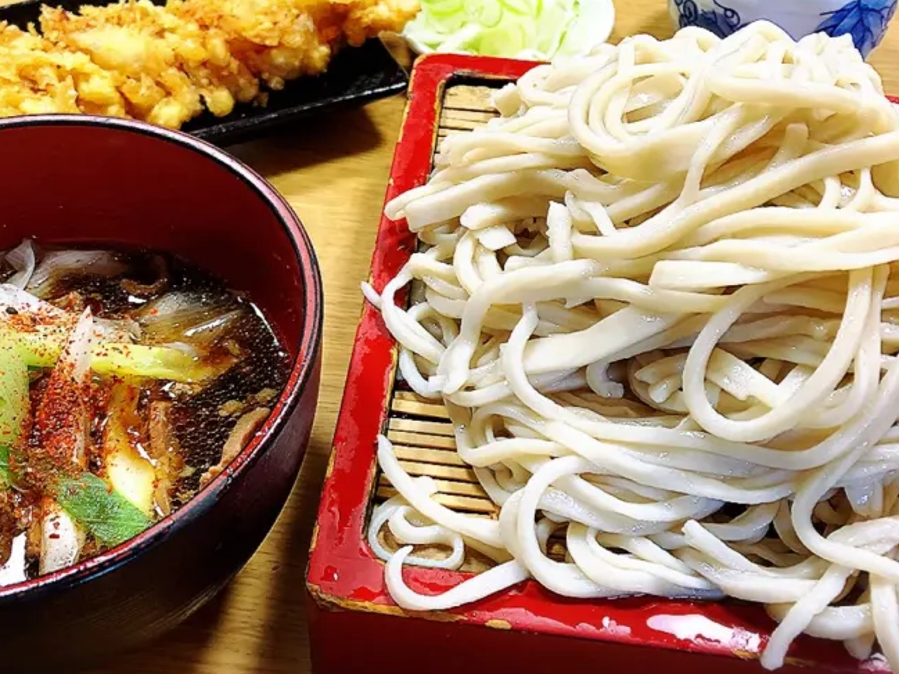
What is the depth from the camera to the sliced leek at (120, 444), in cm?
21.3
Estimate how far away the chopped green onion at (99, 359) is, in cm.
23.2
